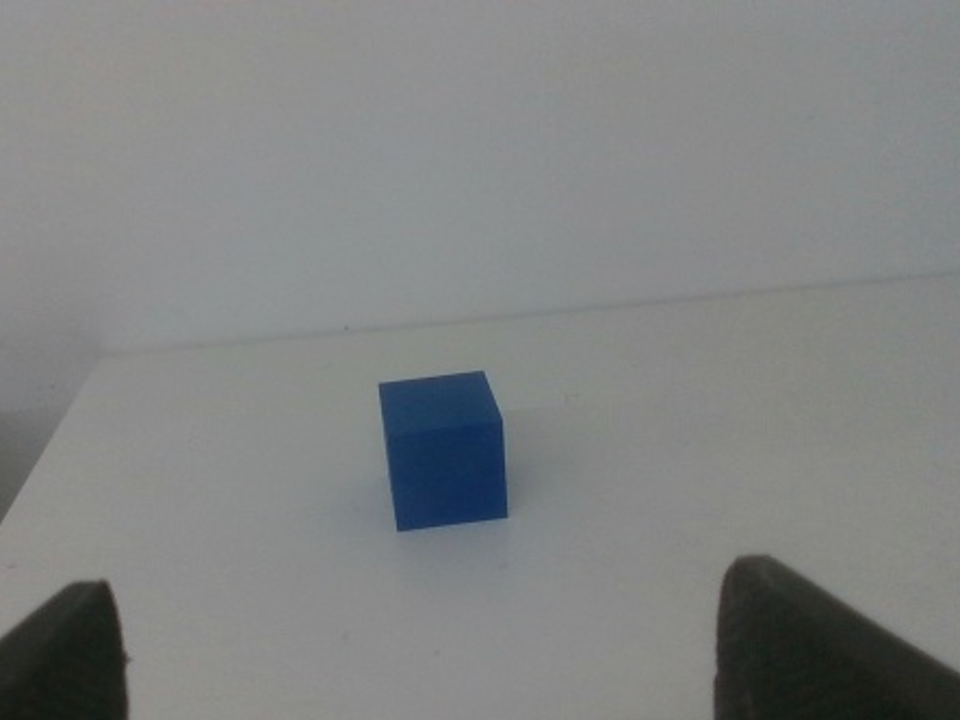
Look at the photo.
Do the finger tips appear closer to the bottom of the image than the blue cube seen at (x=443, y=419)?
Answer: yes
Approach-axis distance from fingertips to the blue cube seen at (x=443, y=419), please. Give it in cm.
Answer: 28.5
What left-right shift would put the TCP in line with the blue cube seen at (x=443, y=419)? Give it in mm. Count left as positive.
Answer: -17
